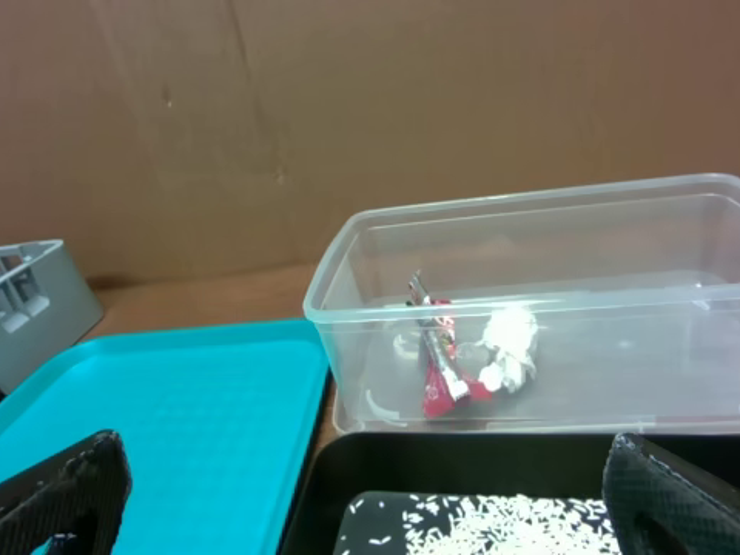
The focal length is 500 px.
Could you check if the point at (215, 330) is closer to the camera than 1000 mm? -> Yes.
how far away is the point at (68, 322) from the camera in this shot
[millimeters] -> 554 mm.
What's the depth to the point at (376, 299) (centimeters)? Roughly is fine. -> 49 cm.
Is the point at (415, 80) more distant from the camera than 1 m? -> No.
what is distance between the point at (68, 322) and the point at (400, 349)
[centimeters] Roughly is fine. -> 43 cm.
